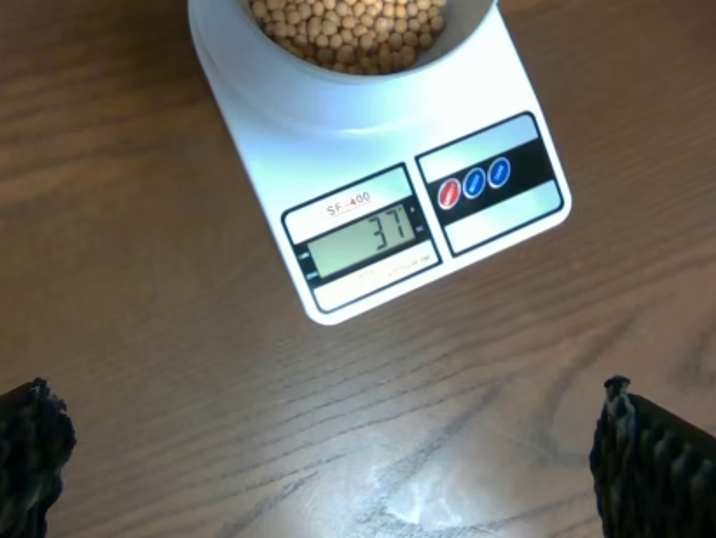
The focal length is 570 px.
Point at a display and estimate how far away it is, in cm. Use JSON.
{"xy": [376, 233], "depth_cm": 28.5}
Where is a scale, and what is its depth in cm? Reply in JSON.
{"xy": [404, 165], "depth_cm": 28.5}
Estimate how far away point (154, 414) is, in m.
0.28
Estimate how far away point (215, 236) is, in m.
0.29
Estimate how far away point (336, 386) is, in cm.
29.6
